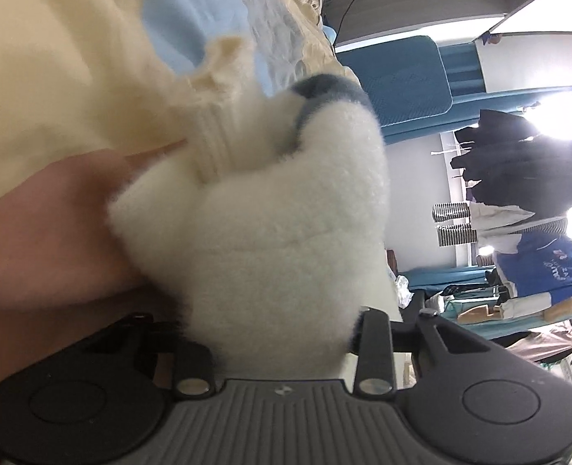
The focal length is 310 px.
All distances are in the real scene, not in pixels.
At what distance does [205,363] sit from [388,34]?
54.57 inches

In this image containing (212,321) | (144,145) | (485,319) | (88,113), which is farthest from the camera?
(485,319)

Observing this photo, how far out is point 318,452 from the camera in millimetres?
44

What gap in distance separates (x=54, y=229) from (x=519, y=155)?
151.3 cm

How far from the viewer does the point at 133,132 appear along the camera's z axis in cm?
13.2

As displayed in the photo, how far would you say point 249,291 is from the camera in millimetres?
81

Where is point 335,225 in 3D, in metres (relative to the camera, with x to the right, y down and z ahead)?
(0.014, -0.002, 0.087)

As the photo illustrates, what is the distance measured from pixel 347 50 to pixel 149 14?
1.236m

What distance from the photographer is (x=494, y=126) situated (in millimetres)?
1331

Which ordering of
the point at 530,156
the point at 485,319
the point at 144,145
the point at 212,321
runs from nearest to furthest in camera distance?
the point at 212,321 → the point at 144,145 → the point at 530,156 → the point at 485,319

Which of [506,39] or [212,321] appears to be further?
[506,39]

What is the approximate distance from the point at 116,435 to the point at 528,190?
1470 mm

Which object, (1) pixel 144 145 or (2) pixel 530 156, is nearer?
(1) pixel 144 145

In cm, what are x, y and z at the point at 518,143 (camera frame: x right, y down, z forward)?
(107.6, -40.3, 108.8)

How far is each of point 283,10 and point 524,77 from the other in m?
2.040

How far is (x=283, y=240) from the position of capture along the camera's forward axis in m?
0.083

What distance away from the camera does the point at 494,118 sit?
1367 mm

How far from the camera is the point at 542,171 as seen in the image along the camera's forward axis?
3.196 ft

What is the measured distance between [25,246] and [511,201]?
1.508 metres

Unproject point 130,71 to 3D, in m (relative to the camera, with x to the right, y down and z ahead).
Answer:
(-0.078, -0.080, 0.125)

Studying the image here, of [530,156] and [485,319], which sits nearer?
[530,156]

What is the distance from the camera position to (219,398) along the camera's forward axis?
5.7 cm

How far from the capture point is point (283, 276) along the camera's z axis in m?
0.082
